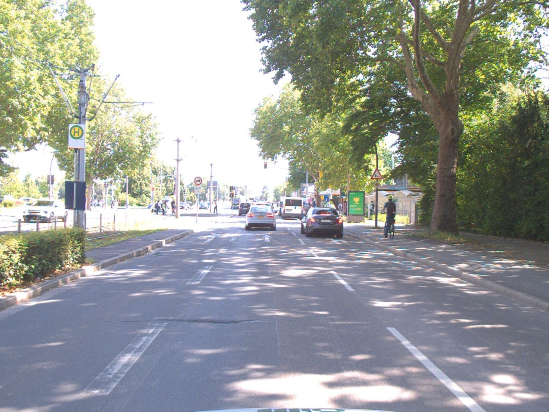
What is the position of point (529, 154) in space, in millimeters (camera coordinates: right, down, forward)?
(10383, -1993, 22566)

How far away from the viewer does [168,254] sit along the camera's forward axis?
694 inches

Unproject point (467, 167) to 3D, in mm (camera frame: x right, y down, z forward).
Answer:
(9690, -1865, 27827)

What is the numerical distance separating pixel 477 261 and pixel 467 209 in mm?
14246

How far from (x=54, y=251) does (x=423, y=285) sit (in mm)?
7655

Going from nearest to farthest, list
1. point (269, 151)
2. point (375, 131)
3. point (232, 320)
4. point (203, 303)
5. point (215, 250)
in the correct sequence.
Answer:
point (232, 320)
point (203, 303)
point (215, 250)
point (375, 131)
point (269, 151)

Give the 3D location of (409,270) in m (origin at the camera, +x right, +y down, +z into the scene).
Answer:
(3.40, 1.55, 13.99)

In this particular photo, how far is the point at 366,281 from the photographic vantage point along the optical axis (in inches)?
466

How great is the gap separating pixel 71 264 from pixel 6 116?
101ft

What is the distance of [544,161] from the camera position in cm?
2107

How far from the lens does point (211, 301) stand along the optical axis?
349 inches

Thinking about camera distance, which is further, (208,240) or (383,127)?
(383,127)

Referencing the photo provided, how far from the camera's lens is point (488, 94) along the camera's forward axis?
3172 centimetres

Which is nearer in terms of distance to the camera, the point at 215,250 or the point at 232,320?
the point at 232,320

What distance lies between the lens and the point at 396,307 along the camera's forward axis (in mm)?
8806

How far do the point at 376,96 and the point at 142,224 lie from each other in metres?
17.3

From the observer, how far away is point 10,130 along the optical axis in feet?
131

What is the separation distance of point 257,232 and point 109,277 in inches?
699

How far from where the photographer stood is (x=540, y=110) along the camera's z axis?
81.1 ft

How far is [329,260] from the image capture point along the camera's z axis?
16.1 metres

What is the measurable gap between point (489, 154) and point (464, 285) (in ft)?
50.3

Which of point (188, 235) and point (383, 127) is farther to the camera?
point (383, 127)

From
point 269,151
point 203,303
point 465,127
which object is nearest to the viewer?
point 203,303
